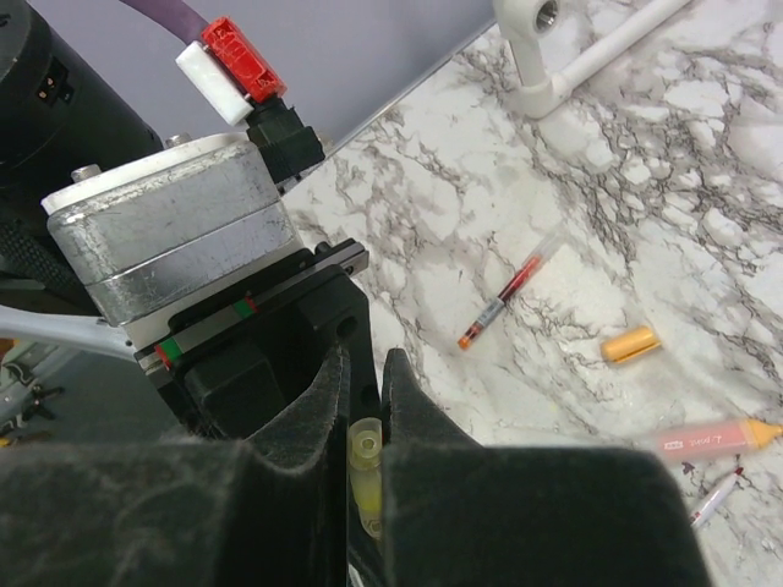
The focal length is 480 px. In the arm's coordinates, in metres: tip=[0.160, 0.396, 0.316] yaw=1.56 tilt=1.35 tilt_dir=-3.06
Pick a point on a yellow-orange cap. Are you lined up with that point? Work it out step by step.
Yellow-orange cap: at (634, 343)
Spot straight below the gripper: (376, 359)
Error right in the picture ≈ 0.095 m
Error up in the picture ≈ 0.086 m
Picture right, in the arm's axes = (cos(yaw), sin(yaw)) = (cos(1.56), sin(1.56)) = (0.011, 1.000)
Picture up, in the arm's axes = (-sin(yaw), cos(yaw)) = (-1.000, 0.011)
Move = error right × picture right + error up × picture up = 0.095 × (0.011, 1.000) + 0.086 × (-1.000, 0.011) = (-0.085, 0.096) m
Goal = tip + move = (0.160, 0.396) + (-0.085, 0.096) = (0.075, 0.492) m
Length of the move = √((-0.085)² + 0.096²) = 0.128 m
Lined up (within 0.02 m)? 0.128 ≥ 0.02, so no
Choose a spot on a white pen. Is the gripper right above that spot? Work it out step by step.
White pen: at (724, 488)
Spot straight below the gripper: (376, 359)
Error right in the picture ≈ 0.131 m
Error up in the picture ≈ -0.025 m
Picture right, in the arm's axes = (cos(yaw), sin(yaw)) = (cos(1.56), sin(1.56)) = (0.011, 1.000)
Picture up, in the arm's axes = (-sin(yaw), cos(yaw)) = (-1.000, 0.011)
Move = error right × picture right + error up × picture up = 0.131 × (0.011, 1.000) + (-0.025) × (-1.000, 0.011) = (0.026, 0.131) m
Goal = tip + move = (0.160, 0.396) + (0.026, 0.131) = (0.186, 0.527) m
Length of the move = √(0.026² + 0.131²) = 0.134 m
Lined up (within 0.02 m)? 0.134 ≥ 0.02, so no
